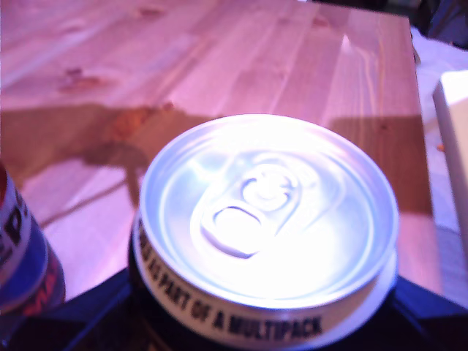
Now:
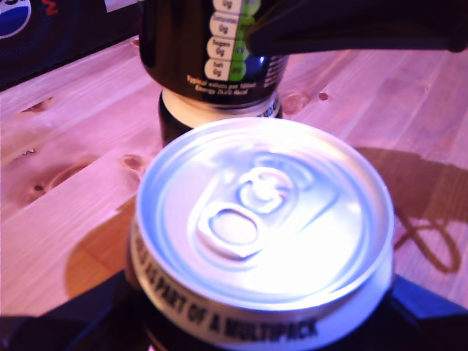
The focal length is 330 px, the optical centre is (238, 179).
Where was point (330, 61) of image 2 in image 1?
[176, 66]
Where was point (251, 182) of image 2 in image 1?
moved
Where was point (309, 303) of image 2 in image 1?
on the gripper
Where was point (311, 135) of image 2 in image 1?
moved
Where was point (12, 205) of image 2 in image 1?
out of view
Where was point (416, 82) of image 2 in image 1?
[274, 69]
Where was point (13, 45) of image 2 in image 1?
out of view
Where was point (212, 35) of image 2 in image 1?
out of view
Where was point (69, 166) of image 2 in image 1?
out of view
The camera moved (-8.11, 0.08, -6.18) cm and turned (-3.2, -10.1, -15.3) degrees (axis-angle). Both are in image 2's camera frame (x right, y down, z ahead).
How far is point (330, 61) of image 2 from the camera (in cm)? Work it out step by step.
In image 1: (176, 66)
Lens distortion: small
Without the rotation = (176, 66) rotated by (3.2, 10.1, 15.3) degrees = (268, 41)
Disparity in x = 268 - 330 = -62 px
Pixels from centre = 268 - 238 = 30 px
Depth = (focal length * move right - pixels from centre * move ahead) / disparity = (330 * (-8.11) - 30 * (-6.18)) / (-62) = (-2676.3 - (-185.4)) / (-62) = -2490.9 / (-62) = 40.2 cm
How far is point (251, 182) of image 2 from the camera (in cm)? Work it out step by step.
In image 1: it moved, so can't triangulate
Estimated depth ≈ 9.3 cm
